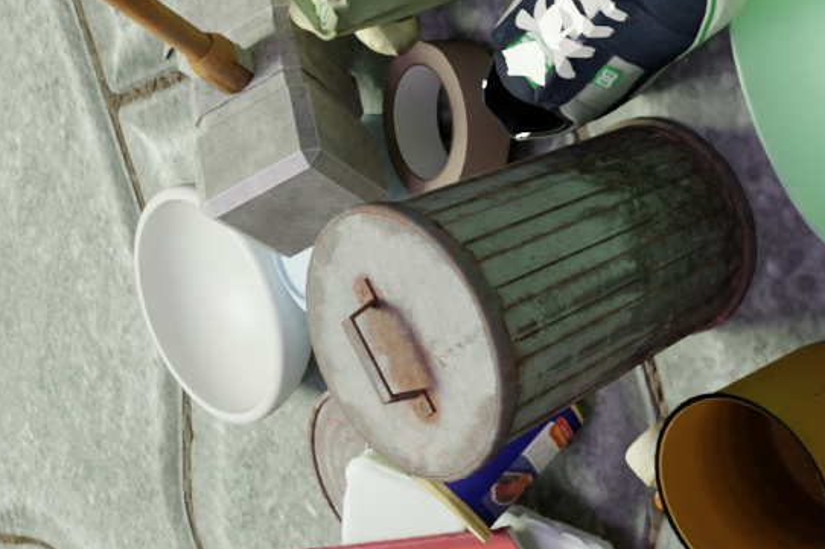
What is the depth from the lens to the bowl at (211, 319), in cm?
100.3
